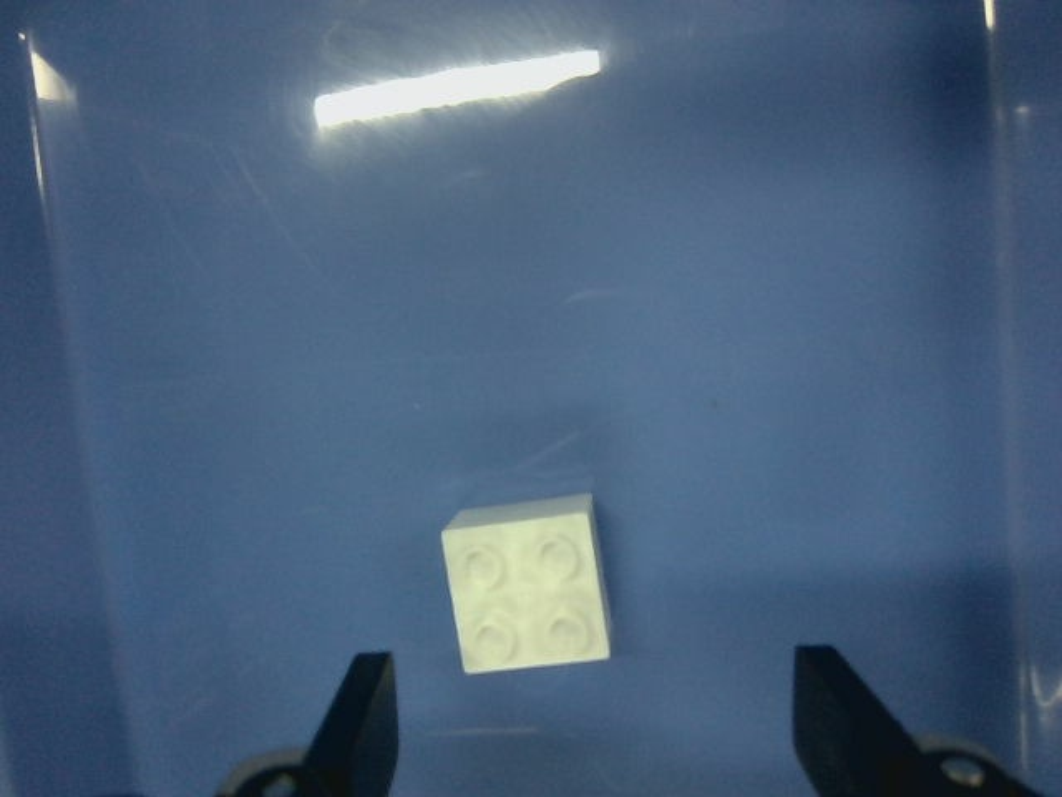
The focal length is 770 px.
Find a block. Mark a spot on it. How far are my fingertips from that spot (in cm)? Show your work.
Where the fingertips would meet: pixel (591, 676), depth ≈ 16.0 cm
Block: pixel (521, 560), depth ≈ 16.0 cm
Forward = object depth - fingertip depth = 16.0 - 16.0 = 0.0 cm
Right of the fingertips ≈ -1.4 cm
Down from the fingertips ≈ -2.4 cm
Total distance = √(forward² + right² + down²) = √(0.0² + (-1.4)² + (-2.4)²) = 2.8 cm
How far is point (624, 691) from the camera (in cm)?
18.2
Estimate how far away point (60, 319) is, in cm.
18.7
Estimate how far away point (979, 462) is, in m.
0.167
